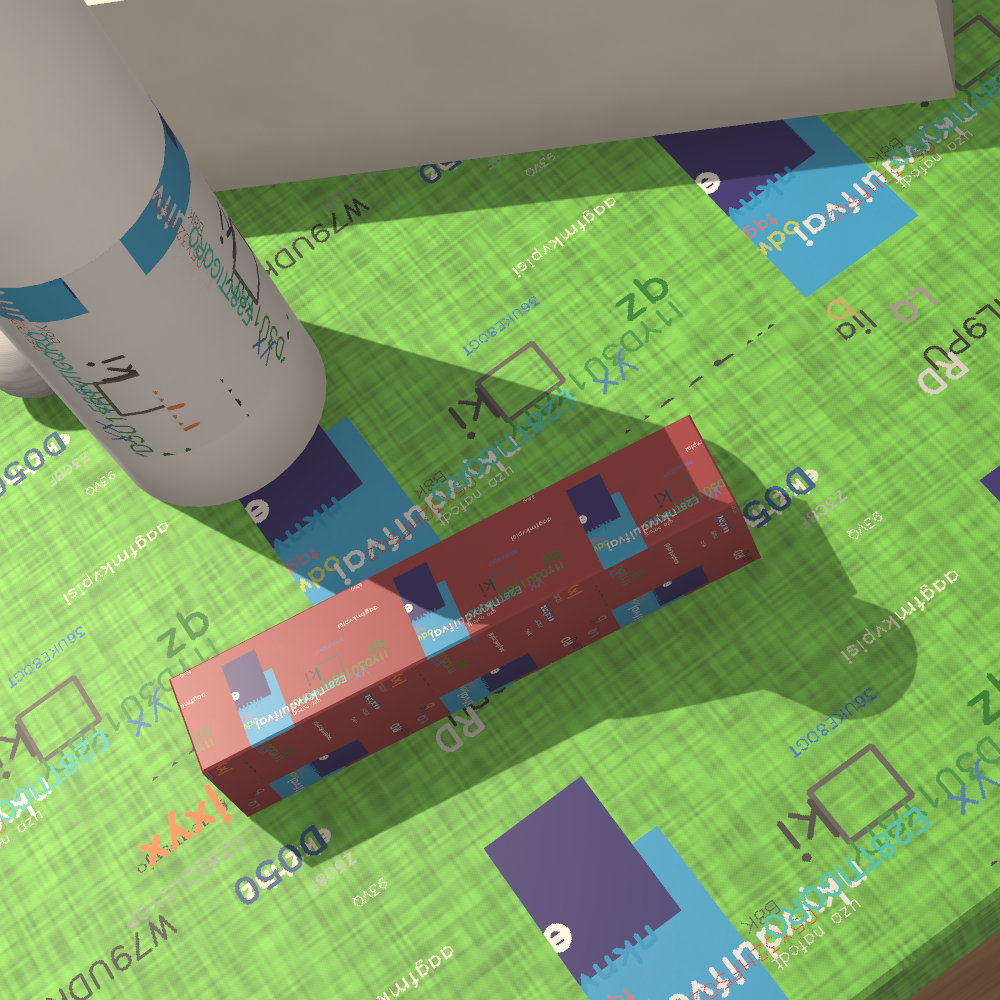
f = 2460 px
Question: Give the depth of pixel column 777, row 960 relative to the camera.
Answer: 78.0 cm

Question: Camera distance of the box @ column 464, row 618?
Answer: 82.1 cm

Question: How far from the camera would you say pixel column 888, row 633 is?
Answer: 82.1 cm

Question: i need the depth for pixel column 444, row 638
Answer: 81.9 cm

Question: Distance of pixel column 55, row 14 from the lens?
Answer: 73.5 cm

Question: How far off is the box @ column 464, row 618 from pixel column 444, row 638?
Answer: 0.9 cm

